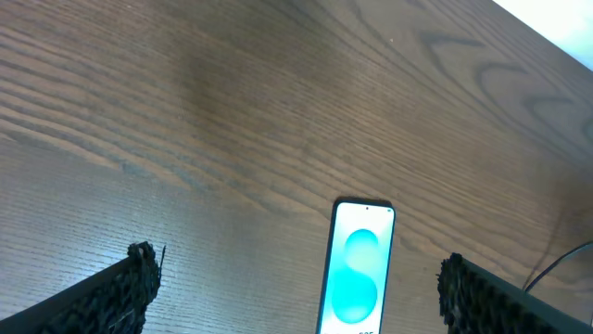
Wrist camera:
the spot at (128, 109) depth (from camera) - 0.254 metres.
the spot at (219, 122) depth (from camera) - 0.280 metres.
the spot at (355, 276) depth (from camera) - 0.320 metres.
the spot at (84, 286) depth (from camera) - 0.071 metres.
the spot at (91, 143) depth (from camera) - 0.245 metres.
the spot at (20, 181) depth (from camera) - 0.230 metres.
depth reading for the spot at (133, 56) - 0.256 metres.
